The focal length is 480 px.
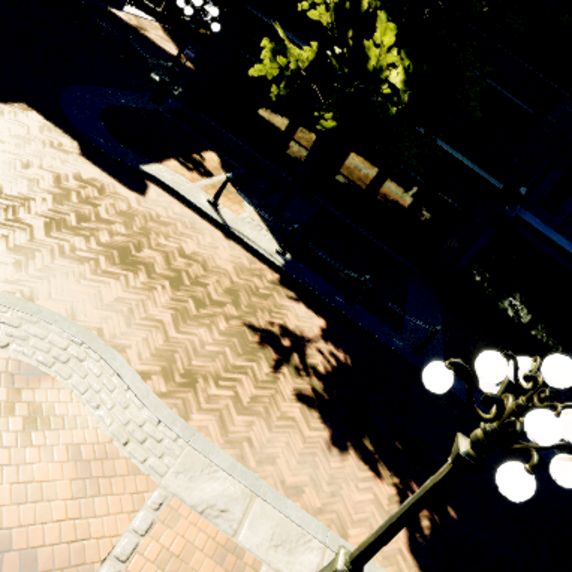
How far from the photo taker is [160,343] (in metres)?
7.15

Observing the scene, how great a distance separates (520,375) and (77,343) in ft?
16.8

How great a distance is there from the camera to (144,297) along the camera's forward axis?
7745mm

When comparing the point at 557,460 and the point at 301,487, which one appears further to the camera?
the point at 301,487

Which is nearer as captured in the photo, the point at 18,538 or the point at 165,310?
the point at 18,538

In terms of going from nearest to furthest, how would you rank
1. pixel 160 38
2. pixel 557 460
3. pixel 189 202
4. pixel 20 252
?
pixel 557 460 < pixel 20 252 < pixel 189 202 < pixel 160 38

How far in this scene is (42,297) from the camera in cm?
662

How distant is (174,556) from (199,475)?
2.98ft

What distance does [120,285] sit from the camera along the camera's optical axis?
765cm

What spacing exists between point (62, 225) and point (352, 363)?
5.82 m

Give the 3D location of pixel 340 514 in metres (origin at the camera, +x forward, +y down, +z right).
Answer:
(6.53, 2.98, 0.74)

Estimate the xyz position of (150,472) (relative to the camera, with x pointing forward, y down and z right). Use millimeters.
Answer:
(5371, 1954, -1420)

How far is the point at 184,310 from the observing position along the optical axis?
8.03 m

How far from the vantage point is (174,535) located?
502 centimetres

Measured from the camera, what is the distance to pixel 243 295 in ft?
30.7

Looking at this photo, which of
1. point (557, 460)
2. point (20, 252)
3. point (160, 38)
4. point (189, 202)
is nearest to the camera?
point (557, 460)

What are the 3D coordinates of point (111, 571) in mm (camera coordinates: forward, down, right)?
(4476, 2451, -1495)

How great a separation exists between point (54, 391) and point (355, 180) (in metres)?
12.4

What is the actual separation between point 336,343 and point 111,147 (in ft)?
22.2

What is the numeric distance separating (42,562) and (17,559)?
195mm

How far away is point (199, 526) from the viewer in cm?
523

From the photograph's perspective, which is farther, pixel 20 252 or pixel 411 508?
pixel 20 252

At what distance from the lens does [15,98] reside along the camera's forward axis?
34.4 feet
